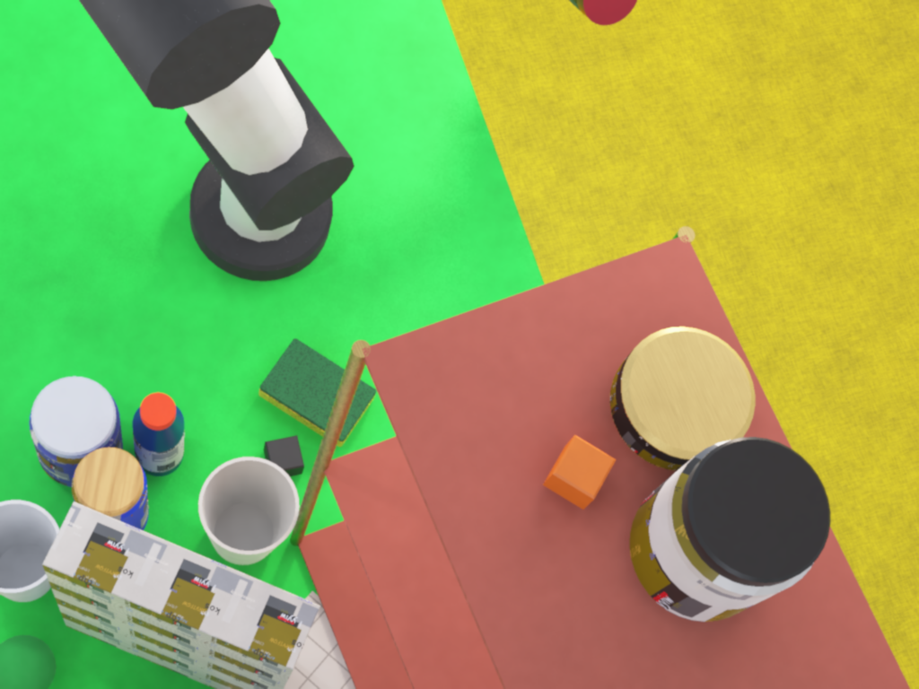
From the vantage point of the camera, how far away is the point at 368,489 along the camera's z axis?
3.974ft

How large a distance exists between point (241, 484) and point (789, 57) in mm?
1403

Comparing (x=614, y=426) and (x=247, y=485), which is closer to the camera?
(x=614, y=426)

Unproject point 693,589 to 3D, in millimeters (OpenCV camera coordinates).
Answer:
(131, 138, 878)

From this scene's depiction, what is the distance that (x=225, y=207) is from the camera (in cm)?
150.2

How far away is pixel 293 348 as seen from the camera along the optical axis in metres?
1.50

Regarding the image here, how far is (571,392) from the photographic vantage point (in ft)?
3.19

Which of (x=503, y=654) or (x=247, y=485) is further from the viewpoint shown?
(x=247, y=485)

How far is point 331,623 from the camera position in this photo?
1443 millimetres

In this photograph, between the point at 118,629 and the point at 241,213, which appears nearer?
the point at 118,629

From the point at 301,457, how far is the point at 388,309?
0.19m

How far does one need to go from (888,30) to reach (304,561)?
1531mm

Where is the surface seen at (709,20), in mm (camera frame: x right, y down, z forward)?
(396, -514, 2475)

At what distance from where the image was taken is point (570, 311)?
99.2 cm

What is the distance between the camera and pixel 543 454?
95.7 cm

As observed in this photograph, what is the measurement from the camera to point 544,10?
2.43 m

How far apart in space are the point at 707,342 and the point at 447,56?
2.590 ft
